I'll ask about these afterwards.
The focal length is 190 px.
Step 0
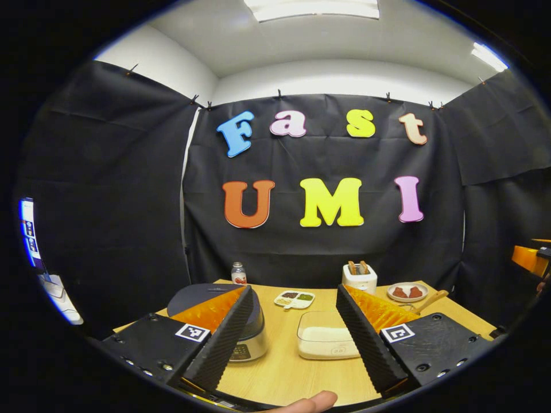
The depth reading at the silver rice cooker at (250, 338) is 0.271 m.
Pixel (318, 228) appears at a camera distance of 0.908 m.
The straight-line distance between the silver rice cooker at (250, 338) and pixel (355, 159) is 0.987 m.
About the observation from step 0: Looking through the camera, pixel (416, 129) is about 0.783 m away.
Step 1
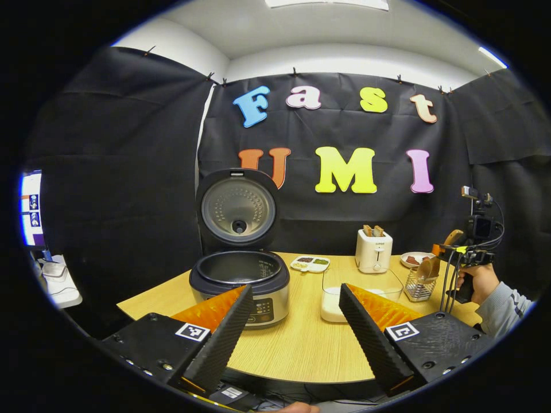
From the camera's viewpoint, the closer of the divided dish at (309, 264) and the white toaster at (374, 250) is the white toaster.
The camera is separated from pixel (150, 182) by 0.829 m.
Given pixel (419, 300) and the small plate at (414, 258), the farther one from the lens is the small plate at (414, 258).
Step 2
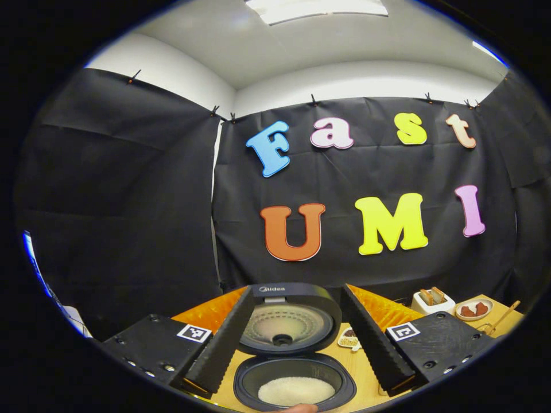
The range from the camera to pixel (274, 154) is 0.934 m.
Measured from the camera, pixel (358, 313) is 0.093 m away.
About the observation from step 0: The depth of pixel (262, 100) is 1.074 m.
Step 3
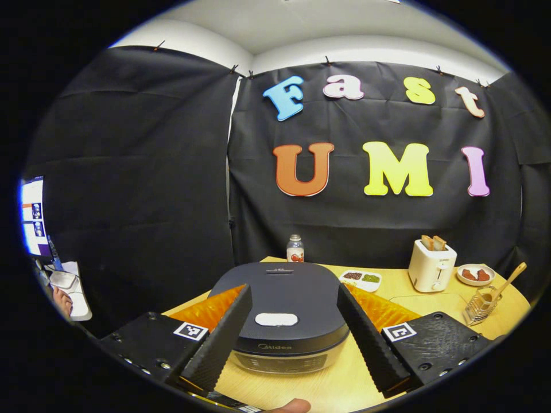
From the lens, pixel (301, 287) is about 0.282 m away.
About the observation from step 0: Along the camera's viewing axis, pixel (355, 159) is 0.892 m out.
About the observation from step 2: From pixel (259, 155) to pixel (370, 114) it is 0.665 m.
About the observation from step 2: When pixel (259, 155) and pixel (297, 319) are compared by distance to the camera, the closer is pixel (297, 319).
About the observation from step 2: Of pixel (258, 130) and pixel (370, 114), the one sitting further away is pixel (258, 130).
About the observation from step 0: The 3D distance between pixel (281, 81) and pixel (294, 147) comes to 0.877 m.
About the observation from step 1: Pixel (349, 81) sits 0.854 m from the camera.
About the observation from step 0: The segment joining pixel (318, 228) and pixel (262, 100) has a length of 1.027 m.
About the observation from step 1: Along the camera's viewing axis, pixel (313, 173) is 0.942 m out.
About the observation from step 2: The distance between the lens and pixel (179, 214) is 0.825 m.
